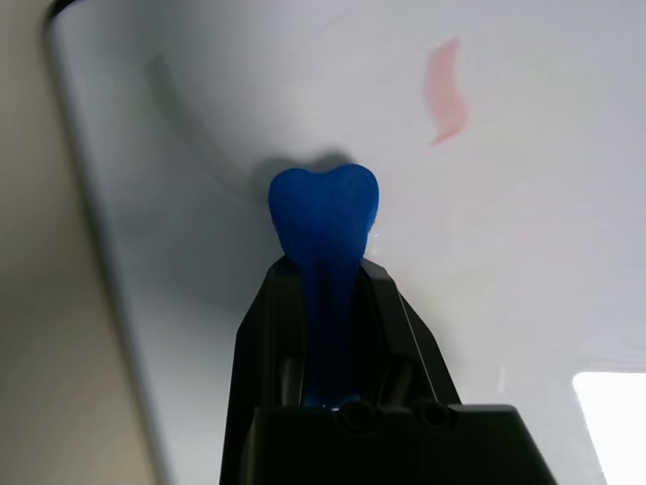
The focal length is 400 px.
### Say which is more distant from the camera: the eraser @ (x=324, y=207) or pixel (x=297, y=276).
the eraser @ (x=324, y=207)

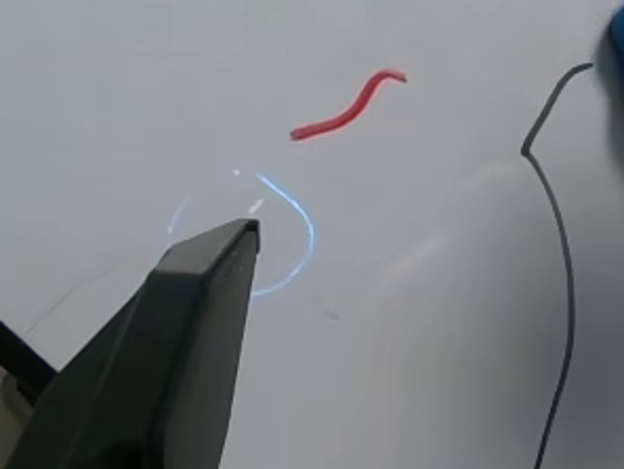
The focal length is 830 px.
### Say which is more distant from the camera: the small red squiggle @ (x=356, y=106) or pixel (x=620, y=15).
pixel (x=620, y=15)

